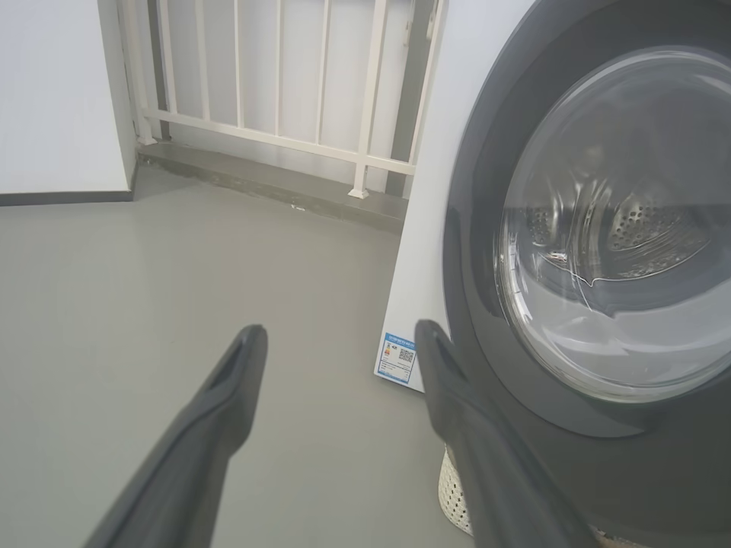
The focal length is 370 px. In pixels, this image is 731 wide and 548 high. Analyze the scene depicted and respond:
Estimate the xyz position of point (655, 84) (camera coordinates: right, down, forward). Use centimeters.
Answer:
(33.1, -21.6, 42.6)

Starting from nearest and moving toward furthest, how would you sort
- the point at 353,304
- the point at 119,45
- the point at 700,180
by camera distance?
the point at 700,180
the point at 353,304
the point at 119,45

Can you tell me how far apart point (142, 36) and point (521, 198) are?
1.643m

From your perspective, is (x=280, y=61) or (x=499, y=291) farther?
(x=280, y=61)

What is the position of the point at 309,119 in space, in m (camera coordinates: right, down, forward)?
(-0.216, -0.597, 1.434)

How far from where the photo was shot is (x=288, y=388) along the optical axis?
0.741 m

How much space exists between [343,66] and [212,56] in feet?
1.843

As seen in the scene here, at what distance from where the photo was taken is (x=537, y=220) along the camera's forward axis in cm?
54.8

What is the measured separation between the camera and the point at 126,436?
0.605 m

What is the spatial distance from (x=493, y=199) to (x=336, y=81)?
40.68 inches

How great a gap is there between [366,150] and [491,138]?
96.8 cm

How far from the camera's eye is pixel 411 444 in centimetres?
67.0

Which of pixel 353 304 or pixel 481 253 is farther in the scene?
pixel 353 304

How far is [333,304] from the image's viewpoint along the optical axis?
100.1 centimetres

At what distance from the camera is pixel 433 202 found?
568 mm

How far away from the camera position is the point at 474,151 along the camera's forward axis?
0.492 meters

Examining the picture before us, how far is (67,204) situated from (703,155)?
173.6 cm

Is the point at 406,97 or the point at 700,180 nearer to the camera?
the point at 700,180

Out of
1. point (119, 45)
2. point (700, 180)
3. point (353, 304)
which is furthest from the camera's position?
point (119, 45)

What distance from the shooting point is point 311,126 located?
4.753ft

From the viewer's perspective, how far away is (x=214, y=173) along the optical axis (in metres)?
1.588

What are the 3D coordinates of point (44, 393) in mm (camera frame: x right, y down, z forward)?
(-576, 215, 649)

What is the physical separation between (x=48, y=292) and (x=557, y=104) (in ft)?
3.705
